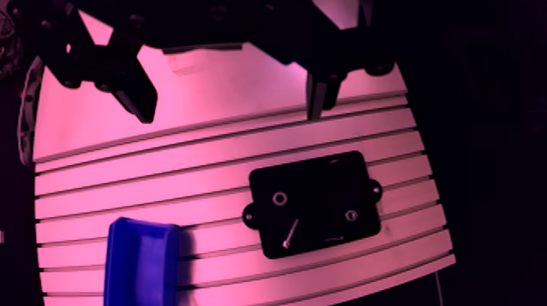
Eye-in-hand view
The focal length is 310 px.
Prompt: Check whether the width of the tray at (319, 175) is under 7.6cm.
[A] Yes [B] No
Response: B

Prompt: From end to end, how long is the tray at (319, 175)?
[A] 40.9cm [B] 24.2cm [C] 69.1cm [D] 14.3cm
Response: B

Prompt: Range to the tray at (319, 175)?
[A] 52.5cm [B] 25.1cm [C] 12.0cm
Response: A

